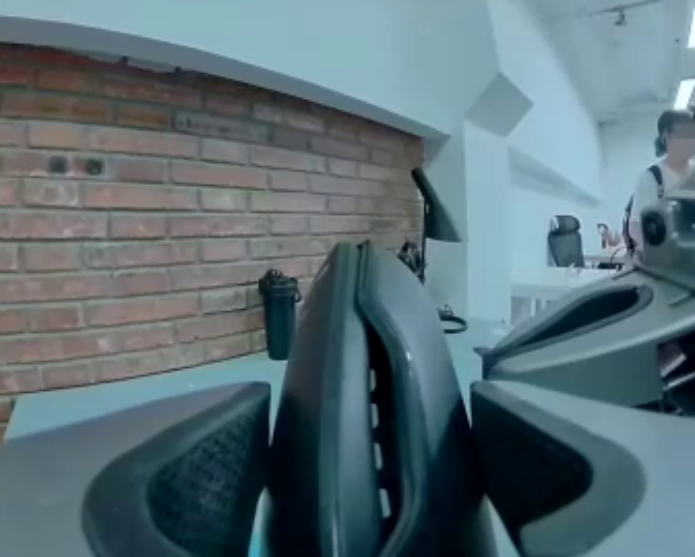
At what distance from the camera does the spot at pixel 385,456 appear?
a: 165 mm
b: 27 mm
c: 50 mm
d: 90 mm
d
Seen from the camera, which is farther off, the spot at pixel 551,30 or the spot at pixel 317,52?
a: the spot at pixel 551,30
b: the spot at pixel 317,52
a
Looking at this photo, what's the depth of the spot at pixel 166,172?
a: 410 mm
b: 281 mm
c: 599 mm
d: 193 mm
c
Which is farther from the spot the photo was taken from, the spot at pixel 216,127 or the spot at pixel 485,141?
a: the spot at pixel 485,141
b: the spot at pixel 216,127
a
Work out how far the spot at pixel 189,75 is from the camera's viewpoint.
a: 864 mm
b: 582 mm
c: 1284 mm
b
